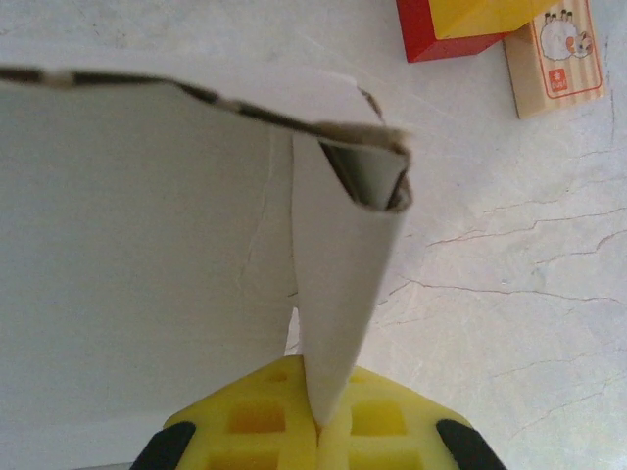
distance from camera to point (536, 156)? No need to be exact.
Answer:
16 cm.
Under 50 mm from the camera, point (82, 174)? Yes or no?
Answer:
No.
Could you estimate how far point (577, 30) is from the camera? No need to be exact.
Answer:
14 cm.
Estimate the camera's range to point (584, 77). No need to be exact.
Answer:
14 cm.
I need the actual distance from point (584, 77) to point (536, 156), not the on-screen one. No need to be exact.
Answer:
3 cm.
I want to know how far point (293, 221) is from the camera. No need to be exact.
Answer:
12 cm.
